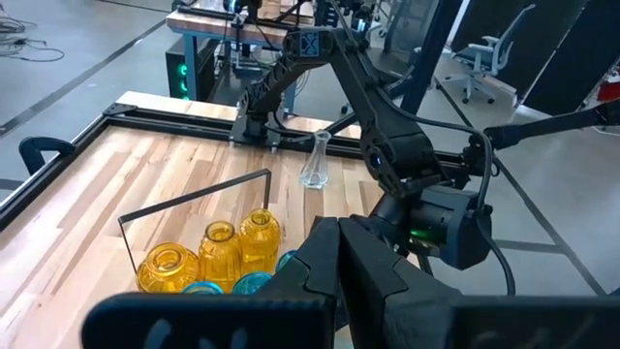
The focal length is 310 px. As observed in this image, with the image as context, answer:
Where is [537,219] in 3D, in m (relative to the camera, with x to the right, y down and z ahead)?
(1.646, 0.311, 2.271)

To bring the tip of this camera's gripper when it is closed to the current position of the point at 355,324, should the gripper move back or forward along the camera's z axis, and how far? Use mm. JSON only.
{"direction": "back", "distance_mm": 29}

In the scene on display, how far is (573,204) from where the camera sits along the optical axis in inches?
99.08

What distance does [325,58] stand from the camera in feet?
1.48

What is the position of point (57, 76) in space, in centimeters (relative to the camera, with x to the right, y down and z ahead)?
(-220.9, -87.6, 269.5)

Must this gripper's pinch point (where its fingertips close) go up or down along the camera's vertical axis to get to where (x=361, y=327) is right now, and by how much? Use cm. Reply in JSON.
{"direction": "down", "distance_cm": 1.7}

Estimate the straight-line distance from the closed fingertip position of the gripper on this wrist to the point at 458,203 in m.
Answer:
0.25

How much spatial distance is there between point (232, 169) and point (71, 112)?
230.4cm

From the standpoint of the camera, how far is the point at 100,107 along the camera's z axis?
2.44m

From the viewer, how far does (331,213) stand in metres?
0.67

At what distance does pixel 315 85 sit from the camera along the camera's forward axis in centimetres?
322.9

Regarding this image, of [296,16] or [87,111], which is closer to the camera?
[296,16]

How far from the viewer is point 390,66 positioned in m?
2.41

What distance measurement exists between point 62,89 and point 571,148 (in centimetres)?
491.6

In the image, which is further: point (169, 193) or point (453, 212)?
point (169, 193)

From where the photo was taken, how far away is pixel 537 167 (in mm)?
2894

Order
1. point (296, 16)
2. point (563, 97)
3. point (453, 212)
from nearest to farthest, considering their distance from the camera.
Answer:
1. point (453, 212)
2. point (296, 16)
3. point (563, 97)

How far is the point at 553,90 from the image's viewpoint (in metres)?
3.50

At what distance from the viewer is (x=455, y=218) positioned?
1.003ft

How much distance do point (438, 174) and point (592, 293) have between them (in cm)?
217.2

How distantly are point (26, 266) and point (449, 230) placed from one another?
0.60m

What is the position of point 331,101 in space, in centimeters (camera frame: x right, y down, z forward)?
(19.1, -72.8, 302.6)

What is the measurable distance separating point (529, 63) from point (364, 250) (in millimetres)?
4419

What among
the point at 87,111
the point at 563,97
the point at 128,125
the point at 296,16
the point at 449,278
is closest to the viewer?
the point at 128,125

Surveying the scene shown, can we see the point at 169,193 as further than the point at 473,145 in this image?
No

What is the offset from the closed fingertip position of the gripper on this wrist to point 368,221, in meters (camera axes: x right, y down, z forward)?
(0.058, 0.034, 0.266)

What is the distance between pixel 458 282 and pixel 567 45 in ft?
10.17
